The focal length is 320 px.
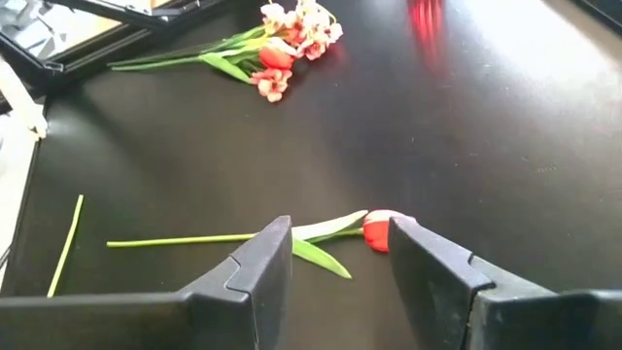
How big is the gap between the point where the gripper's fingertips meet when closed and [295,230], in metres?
0.190

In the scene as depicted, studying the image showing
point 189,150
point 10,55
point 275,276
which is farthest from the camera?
point 10,55

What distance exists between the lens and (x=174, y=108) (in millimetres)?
439

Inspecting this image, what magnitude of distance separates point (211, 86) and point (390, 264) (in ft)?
1.112

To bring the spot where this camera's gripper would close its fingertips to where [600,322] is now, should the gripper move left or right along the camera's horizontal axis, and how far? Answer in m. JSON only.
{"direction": "right", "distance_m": 0.023}

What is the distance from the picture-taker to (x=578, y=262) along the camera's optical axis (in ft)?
0.765

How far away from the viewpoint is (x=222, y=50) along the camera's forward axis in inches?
17.35

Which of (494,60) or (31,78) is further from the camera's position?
(31,78)

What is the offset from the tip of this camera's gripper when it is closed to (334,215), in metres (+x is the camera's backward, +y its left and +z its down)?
(-0.194, -0.006, 0.020)

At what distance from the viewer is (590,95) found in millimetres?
293

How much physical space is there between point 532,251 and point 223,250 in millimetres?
272

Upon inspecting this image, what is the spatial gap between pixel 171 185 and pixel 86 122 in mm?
229

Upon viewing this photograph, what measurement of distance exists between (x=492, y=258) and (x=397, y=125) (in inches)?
6.05

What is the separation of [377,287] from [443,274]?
20.6 centimetres

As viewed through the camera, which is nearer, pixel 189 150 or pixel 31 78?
pixel 189 150

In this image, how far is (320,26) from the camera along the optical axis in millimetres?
401

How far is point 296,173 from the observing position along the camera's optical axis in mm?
337

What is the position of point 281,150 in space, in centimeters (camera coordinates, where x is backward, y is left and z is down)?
(-35.7, 4.1, -2.8)

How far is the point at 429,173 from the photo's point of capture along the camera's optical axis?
0.977 feet

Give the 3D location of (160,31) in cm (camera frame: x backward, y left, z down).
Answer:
(-51.5, 25.8, -23.6)

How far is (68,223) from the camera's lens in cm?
38.8

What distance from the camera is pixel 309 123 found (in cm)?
36.4

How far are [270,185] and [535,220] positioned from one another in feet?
0.797

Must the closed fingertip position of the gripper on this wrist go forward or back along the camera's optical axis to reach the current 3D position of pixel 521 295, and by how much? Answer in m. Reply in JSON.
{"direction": "back", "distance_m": 0.053}

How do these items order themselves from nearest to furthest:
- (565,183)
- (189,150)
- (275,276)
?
(275,276), (565,183), (189,150)

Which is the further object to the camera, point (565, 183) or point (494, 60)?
point (494, 60)

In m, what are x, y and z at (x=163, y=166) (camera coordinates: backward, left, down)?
(-0.392, 0.192, -0.010)
